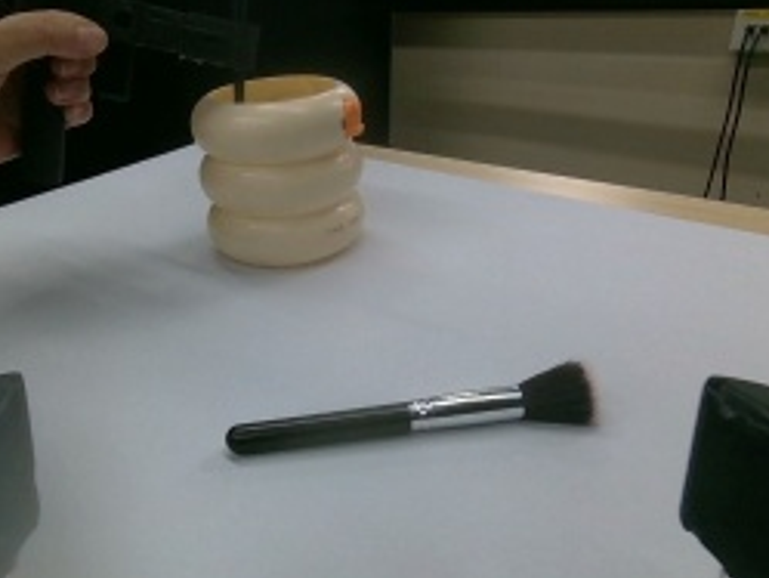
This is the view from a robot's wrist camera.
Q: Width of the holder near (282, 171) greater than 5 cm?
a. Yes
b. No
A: a. Yes
